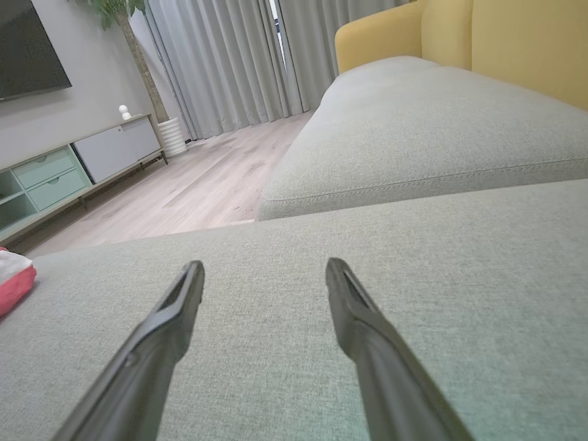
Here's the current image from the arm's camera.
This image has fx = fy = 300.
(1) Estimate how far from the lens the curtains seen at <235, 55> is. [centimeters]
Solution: Estimated at 335.2 centimeters.
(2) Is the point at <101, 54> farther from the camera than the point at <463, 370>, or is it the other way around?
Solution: The point at <101, 54> is the more distant one.
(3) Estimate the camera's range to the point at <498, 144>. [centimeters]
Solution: It's roughly 44.5 centimeters from the lens.
